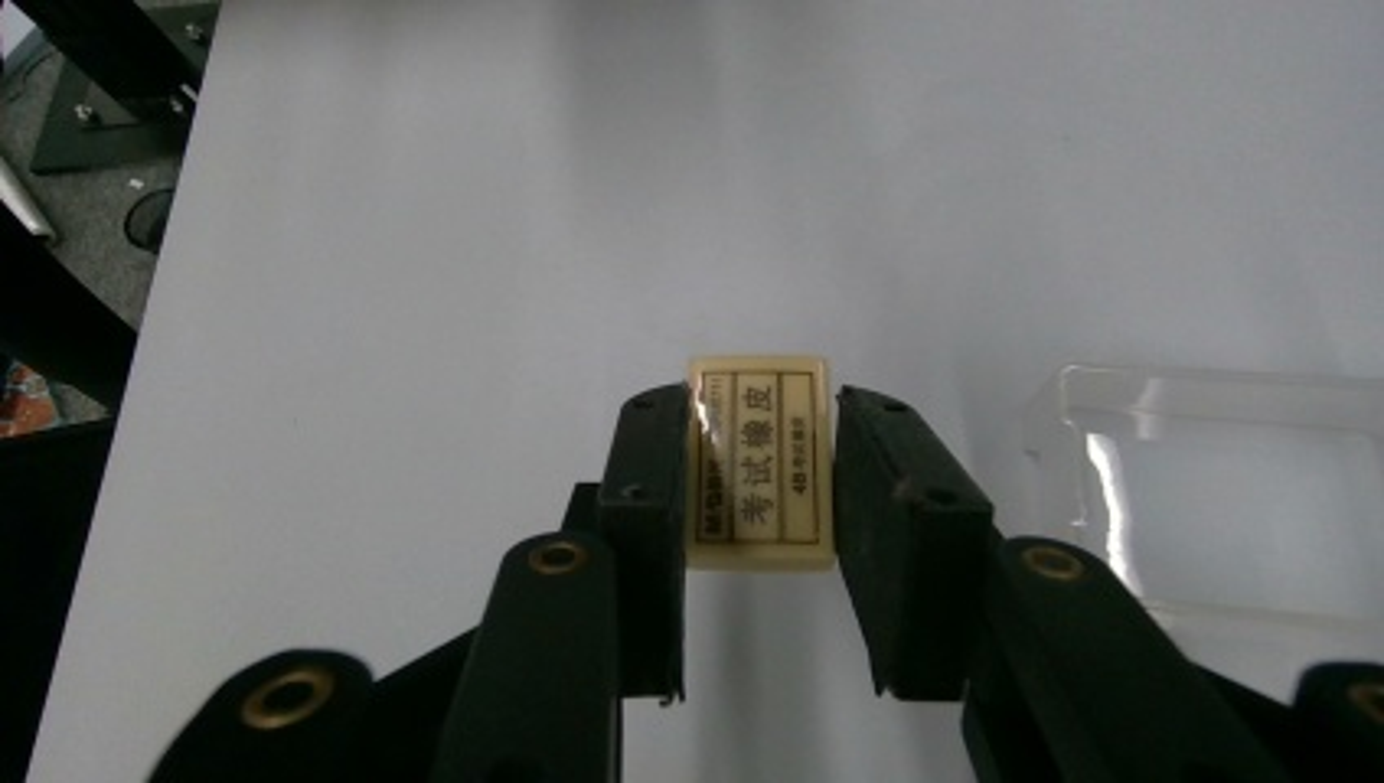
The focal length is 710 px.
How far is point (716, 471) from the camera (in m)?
0.10
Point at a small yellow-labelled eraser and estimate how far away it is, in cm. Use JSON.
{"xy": [762, 422], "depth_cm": 10.0}
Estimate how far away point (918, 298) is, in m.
0.16
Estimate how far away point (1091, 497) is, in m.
0.14
